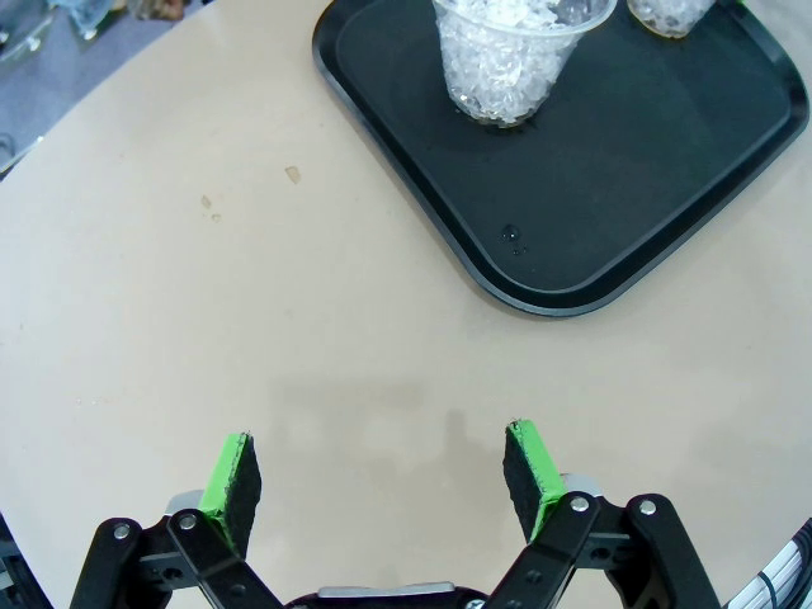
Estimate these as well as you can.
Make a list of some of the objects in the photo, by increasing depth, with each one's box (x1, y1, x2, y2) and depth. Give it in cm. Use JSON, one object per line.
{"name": "clear plastic cup", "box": [434, 0, 617, 128], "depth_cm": 18.1}
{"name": "black plastic tray", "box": [313, 0, 809, 316], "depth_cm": 24.5}

